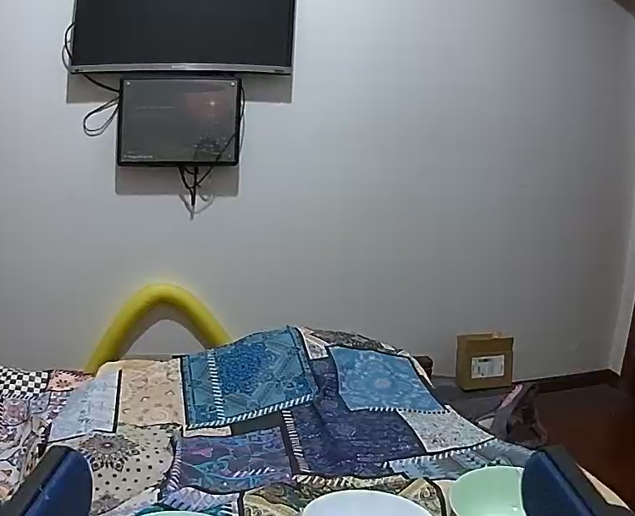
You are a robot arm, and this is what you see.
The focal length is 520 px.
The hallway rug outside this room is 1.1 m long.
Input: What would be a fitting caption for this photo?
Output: A colourful patchwork cloth in front of a plain wall with mounted screens.
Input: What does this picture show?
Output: A room with a patterned patchwork cloth in the foreground, bowls at the bottom edge, two dark screens on a pale wall, a yellow curved tube and a cardboard box.
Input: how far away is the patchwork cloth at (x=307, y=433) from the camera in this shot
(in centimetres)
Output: 81 centimeters
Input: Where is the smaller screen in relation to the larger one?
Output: The smaller screen is on the wall directly below the larger one.
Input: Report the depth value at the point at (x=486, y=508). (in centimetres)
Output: 54 centimeters
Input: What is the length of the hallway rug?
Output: The hallway rug is 1.1 m long.
